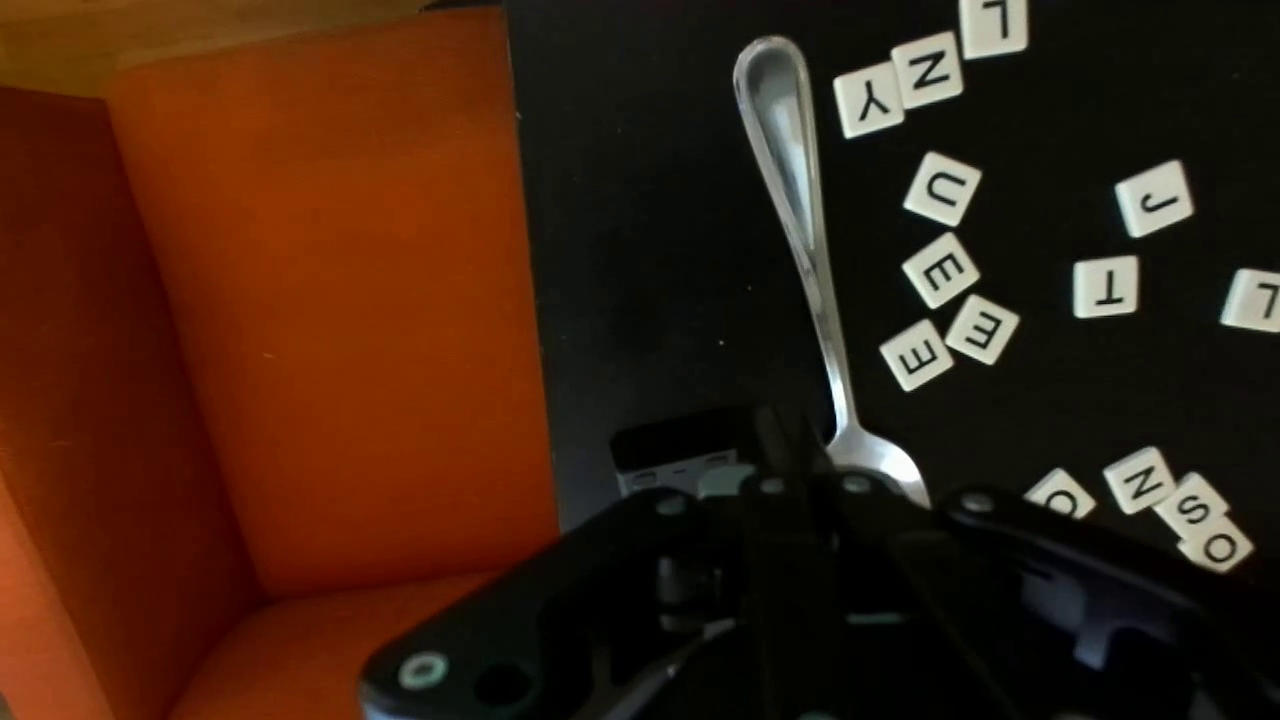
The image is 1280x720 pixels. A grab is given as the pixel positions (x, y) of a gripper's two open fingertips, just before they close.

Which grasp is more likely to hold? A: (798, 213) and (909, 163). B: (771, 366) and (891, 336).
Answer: B

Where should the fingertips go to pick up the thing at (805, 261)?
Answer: [[790, 381], [878, 346]]

